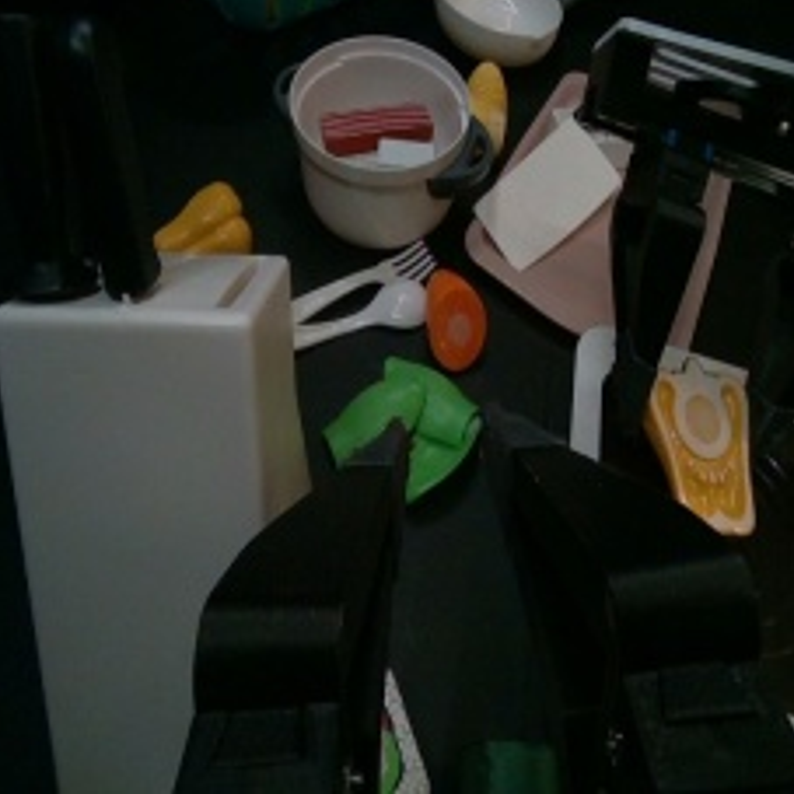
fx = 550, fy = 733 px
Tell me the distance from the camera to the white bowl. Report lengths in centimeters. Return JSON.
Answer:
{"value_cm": 45.0}
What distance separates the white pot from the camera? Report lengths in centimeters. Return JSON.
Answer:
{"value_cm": 29.8}
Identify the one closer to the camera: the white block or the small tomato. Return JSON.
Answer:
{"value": "white block"}
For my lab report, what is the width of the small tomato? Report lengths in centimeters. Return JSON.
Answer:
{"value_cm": 3.1}
